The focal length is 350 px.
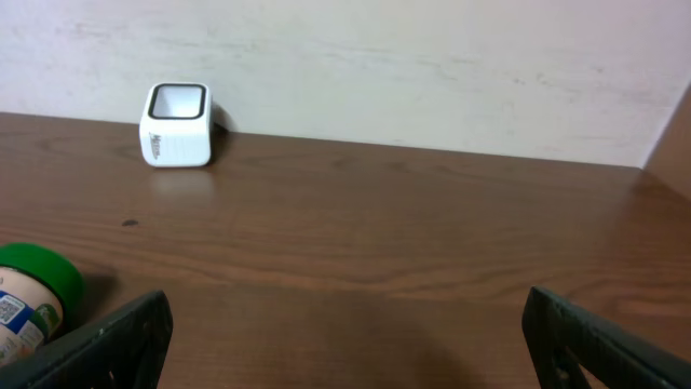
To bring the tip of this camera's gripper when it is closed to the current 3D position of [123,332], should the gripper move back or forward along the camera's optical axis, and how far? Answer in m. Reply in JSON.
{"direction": "back", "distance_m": 0.020}

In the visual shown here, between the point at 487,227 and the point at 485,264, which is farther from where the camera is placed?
the point at 487,227

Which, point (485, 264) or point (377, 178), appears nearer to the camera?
point (485, 264)

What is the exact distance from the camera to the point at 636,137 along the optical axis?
0.582m

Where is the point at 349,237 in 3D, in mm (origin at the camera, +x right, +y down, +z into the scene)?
(7, 47, 377)

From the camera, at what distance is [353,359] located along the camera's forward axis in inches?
10.03

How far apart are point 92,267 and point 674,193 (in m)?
0.760

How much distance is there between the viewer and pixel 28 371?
6.1 centimetres

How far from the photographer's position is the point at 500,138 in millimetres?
592

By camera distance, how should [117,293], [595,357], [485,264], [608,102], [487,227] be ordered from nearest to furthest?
[595,357], [117,293], [485,264], [487,227], [608,102]

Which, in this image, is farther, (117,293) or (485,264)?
(485,264)

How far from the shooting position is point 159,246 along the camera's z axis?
1.122ft

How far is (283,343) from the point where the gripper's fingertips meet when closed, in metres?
0.190

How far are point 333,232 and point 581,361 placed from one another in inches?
12.40

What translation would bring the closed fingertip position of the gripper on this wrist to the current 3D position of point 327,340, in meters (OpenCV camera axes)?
(-0.011, 0.078, 0.172)

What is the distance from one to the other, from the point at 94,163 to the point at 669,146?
0.870m

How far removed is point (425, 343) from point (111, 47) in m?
0.606

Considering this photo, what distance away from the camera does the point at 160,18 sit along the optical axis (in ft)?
1.688

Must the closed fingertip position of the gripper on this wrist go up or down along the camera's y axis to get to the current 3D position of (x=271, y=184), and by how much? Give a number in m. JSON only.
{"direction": "up", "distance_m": 0.046}

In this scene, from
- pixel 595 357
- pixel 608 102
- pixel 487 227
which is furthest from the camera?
pixel 608 102

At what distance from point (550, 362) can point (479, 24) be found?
1.735ft

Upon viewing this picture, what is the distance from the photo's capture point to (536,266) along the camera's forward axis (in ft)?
1.179

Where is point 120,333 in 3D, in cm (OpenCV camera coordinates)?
(-4.7, 3.0, 7.4)

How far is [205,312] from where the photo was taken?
0.281 meters

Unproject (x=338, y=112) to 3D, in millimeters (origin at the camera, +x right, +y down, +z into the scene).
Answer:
(-6, -132, 580)

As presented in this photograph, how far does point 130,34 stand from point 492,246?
23.22 inches

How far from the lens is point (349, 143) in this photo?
591 millimetres
